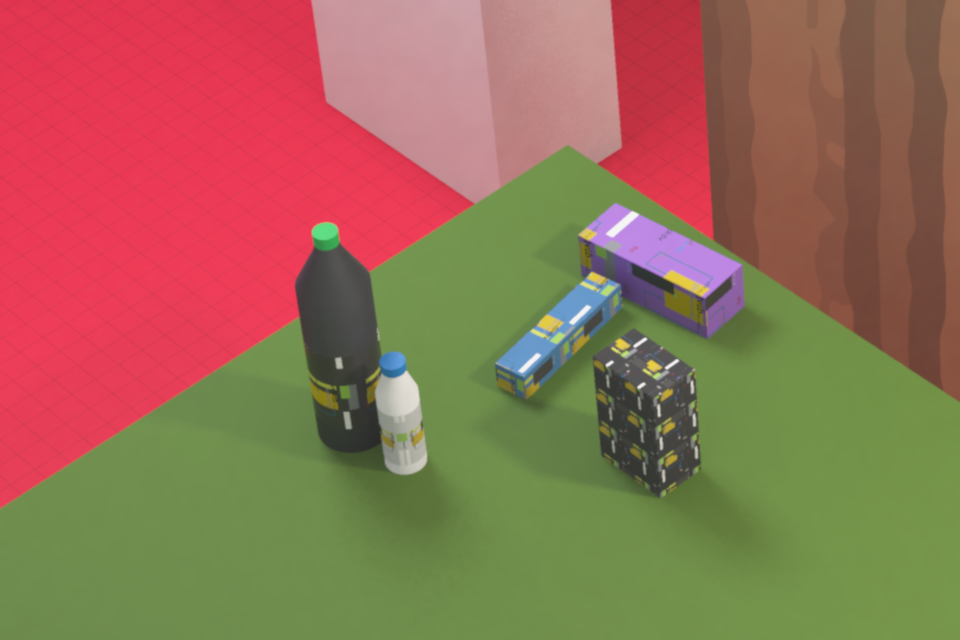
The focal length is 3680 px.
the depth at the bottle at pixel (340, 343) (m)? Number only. 4.22
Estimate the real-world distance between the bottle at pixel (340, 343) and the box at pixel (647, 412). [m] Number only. 0.36
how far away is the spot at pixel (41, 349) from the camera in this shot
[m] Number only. 5.66
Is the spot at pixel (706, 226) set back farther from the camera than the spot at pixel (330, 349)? yes
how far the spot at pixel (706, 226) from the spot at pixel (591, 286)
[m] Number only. 1.30
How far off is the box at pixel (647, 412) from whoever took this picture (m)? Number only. 4.16
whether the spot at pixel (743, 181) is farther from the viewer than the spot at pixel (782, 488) yes
